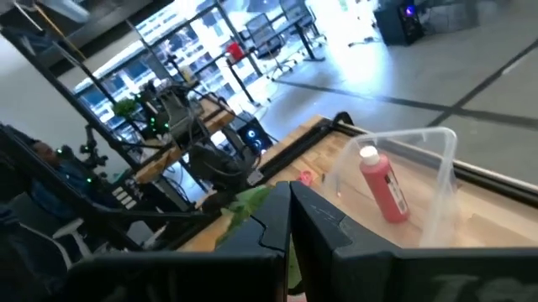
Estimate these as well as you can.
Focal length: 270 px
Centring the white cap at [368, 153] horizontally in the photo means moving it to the left.
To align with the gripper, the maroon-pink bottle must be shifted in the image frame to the left.
